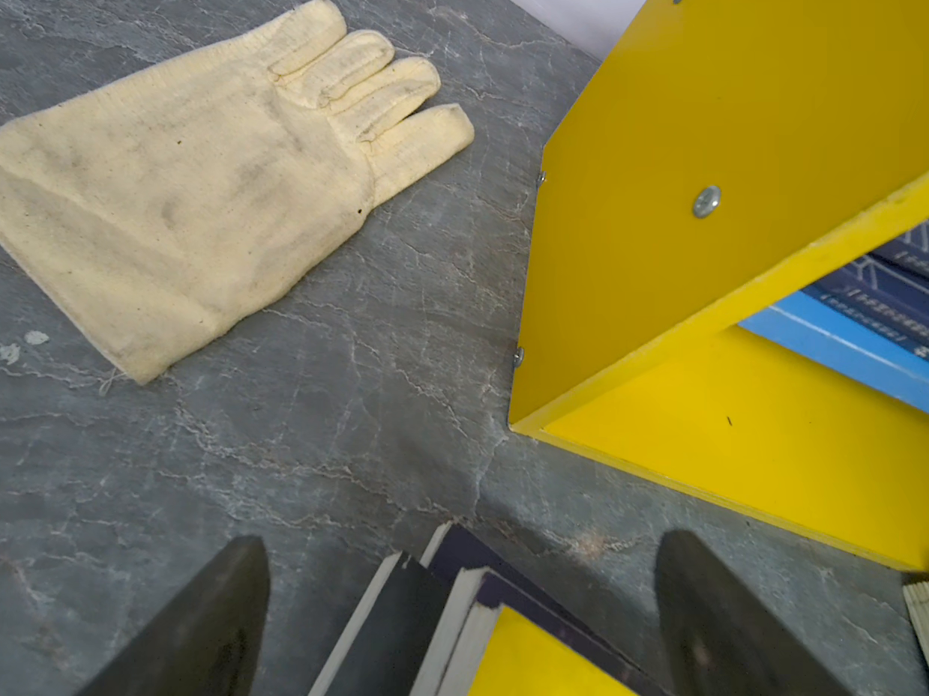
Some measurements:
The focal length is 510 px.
Suppose the yellow book at pixel column 549, row 683 stays put and the cream glove at pixel column 190, row 201 is blown toward it. Would the cream glove at pixel column 190, row 201 drift to the right in the photo? Answer: yes
If someone crossed the cream glove at pixel column 190, row 201 over to the gripper's opposite side, would it move right or left as seen by the camera? Answer: right
If the two were slid sideways, each keeping its distance from the camera, until they overlapped in the picture, which of the cream glove at pixel column 190, row 201 or the yellow book at pixel column 549, row 683 would be partly hidden? Answer: the cream glove
